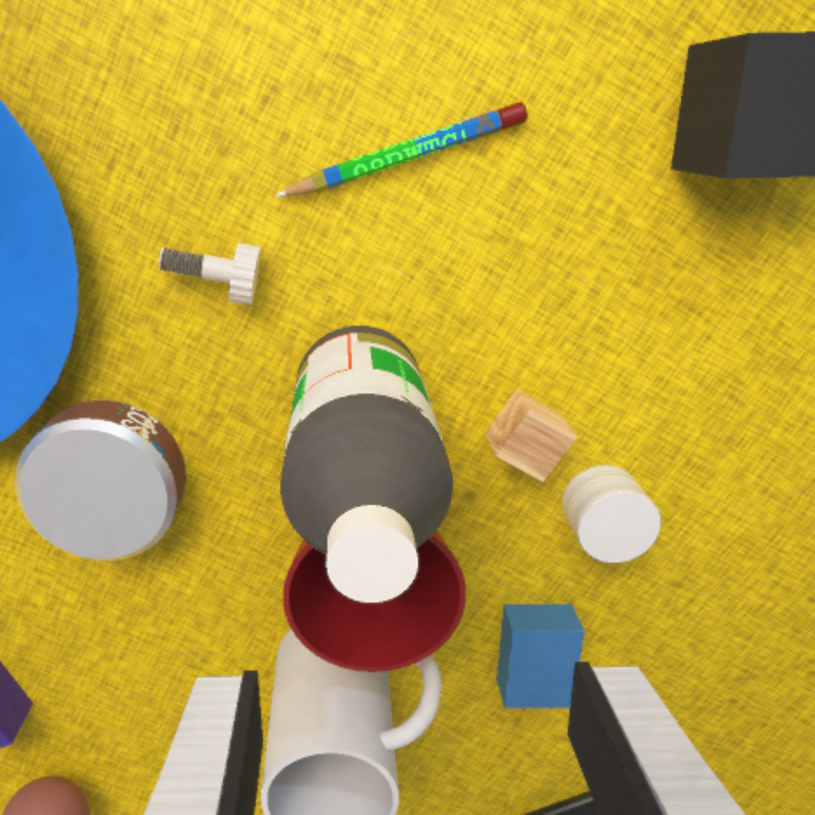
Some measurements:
The remaining forward travel before the fingers are even with the cube at (530, 436) is 26 cm.
Aiming the tool tip at the spot at pixel (793, 185) without moving forward requires 21 cm to the right and 6 cm up.
To center on the mug at (335, 725), the arm must translate left.
In the gripper's frame, the cube at (777, 103) sits relative to its pointing line, up or down, at 10 cm up.
In the camera picture, the jaws need to travel toward the mug at (335, 725) by going down.
